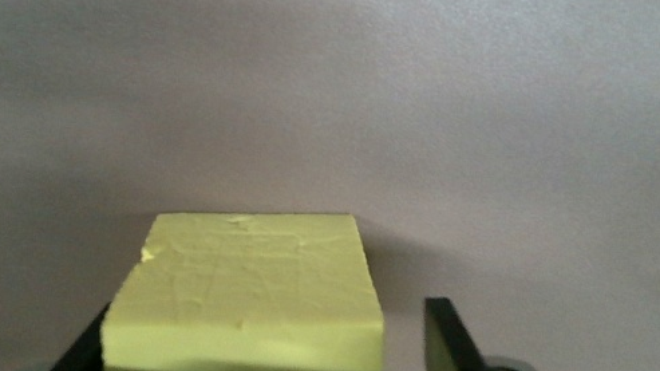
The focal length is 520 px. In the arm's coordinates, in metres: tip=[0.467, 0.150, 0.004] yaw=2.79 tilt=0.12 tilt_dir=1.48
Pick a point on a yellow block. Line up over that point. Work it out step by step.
Yellow block: pixel (241, 324)
Where the gripper would land: (281, 308)
Error right in the picture ≈ -0.006 m
Error up in the picture ≈ 0.026 m (as if seen from straight overhead; perspective puts the point's pixel below the landing spot)
Picture right, in the arm's axes = (cos(yaw), sin(yaw)) = (cos(2.79), sin(2.79)) = (-0.939, 0.344)
Picture up, in the arm's axes = (-sin(yaw), cos(yaw)) = (-0.344, -0.939)
Move = error right · picture right + error up · picture up = -0.006 · (-0.939, 0.344) + 0.026 · (-0.344, -0.939) = (-0.003, -0.026) m
Target = tip + move = (0.467, 0.150) + (-0.003, -0.026) = (0.464, 0.124) m
Distance to move = √((-0.003)² + (-0.026)²) = 0.026 m
Already lined up (within 0.02 m)? 0.026 ≥ 0.02, so no
